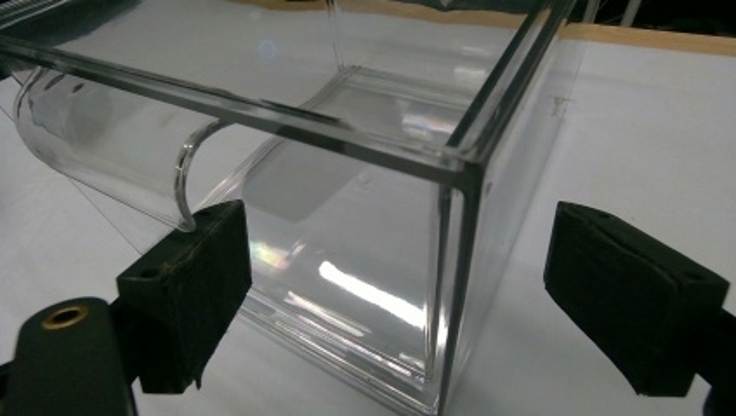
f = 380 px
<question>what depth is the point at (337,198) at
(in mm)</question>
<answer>196 millimeters.</answer>
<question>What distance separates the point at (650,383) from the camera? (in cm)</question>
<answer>6.9 centimeters.</answer>
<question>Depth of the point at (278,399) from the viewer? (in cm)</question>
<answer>13.3 centimeters.</answer>
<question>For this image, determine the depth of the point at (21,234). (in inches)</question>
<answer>8.2 inches.</answer>
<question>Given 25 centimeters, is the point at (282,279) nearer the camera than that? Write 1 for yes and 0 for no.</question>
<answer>1</answer>
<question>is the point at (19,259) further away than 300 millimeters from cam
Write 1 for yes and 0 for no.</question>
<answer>0</answer>
